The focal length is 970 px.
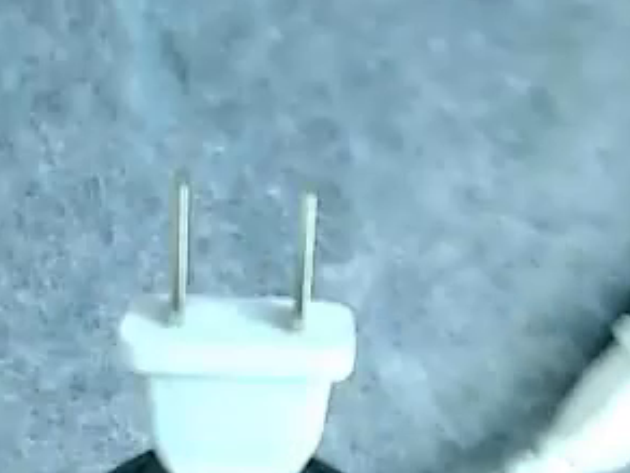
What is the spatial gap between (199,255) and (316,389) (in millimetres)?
61

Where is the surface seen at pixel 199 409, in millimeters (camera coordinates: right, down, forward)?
(-13, 19, 106)

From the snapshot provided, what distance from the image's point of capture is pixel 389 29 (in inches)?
6.29

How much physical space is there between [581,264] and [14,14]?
103 millimetres

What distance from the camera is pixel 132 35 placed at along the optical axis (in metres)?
0.155

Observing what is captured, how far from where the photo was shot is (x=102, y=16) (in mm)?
154

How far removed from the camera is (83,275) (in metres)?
0.161

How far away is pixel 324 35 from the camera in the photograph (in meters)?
0.159

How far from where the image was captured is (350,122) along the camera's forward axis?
162mm

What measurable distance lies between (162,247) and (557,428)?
7.6cm

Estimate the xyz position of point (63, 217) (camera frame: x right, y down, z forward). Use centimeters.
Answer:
(-4.1, -0.3, 15.9)

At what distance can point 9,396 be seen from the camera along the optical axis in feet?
0.535

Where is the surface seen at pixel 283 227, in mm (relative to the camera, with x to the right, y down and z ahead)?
(-5, -1, 164)

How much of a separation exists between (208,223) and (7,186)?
0.033 metres

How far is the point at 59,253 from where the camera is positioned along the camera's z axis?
6.29 inches

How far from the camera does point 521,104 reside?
6.51 inches

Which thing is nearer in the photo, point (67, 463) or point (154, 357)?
point (154, 357)

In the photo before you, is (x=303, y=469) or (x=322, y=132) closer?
(x=303, y=469)

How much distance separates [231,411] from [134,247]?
62 mm

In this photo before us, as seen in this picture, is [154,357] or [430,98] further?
[430,98]
